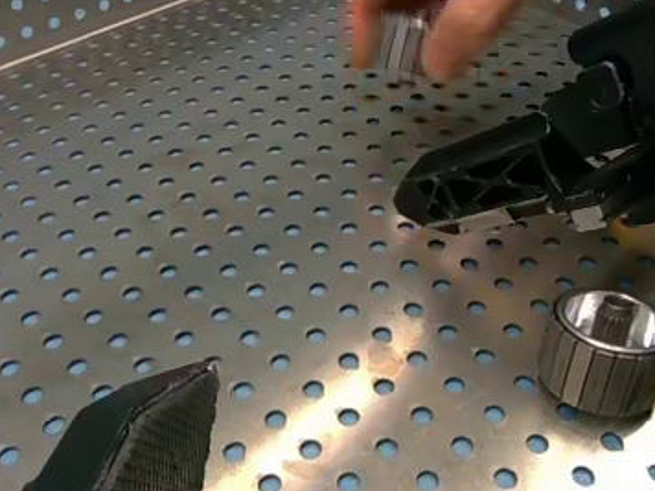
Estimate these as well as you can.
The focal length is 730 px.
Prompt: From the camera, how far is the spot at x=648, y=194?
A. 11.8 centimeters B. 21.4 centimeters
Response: B. 21.4 centimeters

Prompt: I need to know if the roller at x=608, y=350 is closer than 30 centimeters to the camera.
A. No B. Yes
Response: B. Yes

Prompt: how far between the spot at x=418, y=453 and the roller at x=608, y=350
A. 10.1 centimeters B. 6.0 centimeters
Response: B. 6.0 centimeters

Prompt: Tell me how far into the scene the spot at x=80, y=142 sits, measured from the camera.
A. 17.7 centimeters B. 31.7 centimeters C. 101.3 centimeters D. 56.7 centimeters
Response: B. 31.7 centimeters

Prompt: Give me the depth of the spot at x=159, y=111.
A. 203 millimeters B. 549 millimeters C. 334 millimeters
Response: C. 334 millimeters

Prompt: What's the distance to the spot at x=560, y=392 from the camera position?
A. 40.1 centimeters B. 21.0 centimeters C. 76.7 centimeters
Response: B. 21.0 centimeters

